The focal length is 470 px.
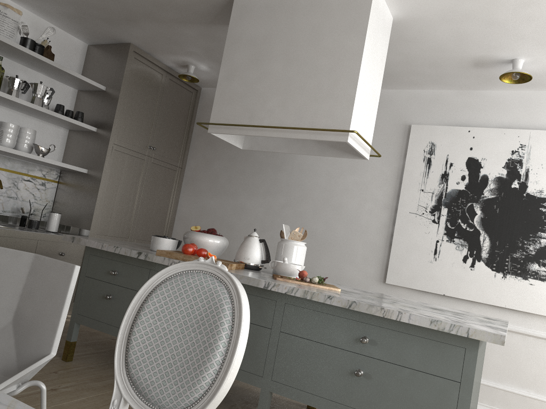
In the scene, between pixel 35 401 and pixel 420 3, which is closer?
pixel 35 401

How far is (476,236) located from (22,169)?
3653 millimetres

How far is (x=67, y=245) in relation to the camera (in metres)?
3.79

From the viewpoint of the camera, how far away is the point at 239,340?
1066 millimetres

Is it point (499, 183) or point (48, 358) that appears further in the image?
point (499, 183)

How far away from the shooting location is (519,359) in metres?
3.32

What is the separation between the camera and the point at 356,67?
2.50 meters

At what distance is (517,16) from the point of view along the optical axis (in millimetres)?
2623

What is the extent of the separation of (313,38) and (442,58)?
1.16 m

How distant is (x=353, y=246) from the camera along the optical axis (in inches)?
157

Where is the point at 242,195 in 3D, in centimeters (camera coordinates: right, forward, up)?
(-29, 457, 8)

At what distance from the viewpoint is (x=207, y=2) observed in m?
3.12

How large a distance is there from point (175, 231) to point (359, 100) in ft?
9.46

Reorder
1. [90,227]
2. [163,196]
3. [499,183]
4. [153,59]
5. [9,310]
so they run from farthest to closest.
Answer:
[163,196], [153,59], [90,227], [499,183], [9,310]

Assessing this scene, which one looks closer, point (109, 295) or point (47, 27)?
point (109, 295)

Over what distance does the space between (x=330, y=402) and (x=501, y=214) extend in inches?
86.4

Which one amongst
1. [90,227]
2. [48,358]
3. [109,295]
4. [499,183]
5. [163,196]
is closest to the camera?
[48,358]

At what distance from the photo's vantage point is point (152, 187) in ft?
15.0

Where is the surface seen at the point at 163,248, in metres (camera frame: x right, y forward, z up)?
(-0.63, 2.72, -0.25)

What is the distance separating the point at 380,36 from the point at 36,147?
2.73m

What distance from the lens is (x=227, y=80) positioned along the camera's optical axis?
287cm

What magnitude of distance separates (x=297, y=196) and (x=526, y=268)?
191cm

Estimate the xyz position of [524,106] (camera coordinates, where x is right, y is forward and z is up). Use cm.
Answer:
(190, 356, 74)
